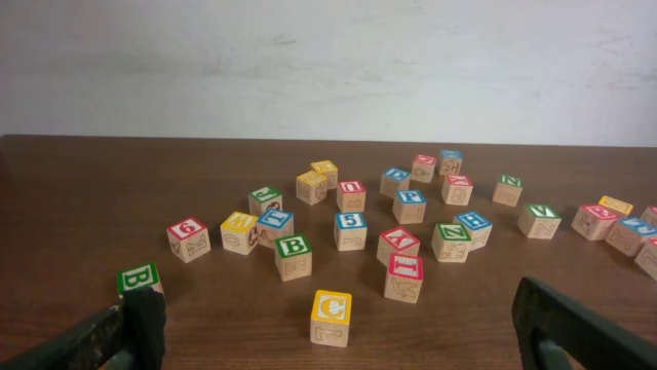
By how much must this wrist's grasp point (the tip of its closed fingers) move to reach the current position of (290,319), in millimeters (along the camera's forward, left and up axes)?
(192, 33, -81)

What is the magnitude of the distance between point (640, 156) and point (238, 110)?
748 mm

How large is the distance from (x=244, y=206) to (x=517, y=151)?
50.3cm

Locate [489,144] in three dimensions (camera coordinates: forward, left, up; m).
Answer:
(0.638, -0.308, 0.079)

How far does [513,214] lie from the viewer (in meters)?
0.437

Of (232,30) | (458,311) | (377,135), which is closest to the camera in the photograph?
(458,311)

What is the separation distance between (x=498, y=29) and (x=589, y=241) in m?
0.353

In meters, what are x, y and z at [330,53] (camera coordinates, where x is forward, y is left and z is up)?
(0.551, -0.002, 0.218)

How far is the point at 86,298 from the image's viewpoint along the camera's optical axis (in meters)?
0.298

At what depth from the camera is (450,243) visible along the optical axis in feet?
1.120

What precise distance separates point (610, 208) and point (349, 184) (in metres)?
0.320

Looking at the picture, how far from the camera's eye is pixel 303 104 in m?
0.593

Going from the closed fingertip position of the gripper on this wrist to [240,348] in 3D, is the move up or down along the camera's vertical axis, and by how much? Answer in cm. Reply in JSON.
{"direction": "down", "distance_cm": 9.5}

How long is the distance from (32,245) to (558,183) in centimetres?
69.9

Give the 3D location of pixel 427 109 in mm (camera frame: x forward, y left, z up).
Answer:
(604, -179, 138)

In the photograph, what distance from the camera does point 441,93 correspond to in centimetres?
58.9

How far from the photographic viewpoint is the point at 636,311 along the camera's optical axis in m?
0.308

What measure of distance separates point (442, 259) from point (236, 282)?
0.699ft

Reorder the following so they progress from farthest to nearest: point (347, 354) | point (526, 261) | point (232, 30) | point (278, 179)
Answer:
point (232, 30) > point (278, 179) > point (526, 261) > point (347, 354)

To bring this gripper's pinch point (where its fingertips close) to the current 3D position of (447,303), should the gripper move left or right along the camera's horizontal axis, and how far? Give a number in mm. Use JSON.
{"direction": "right", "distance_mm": 111}

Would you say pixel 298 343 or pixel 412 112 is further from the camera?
pixel 412 112

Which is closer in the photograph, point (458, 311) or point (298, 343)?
point (298, 343)

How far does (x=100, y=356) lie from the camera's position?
66mm

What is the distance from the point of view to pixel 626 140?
0.647 m

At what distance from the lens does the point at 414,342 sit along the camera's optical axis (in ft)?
0.894

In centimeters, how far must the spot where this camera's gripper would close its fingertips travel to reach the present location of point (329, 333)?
18.3
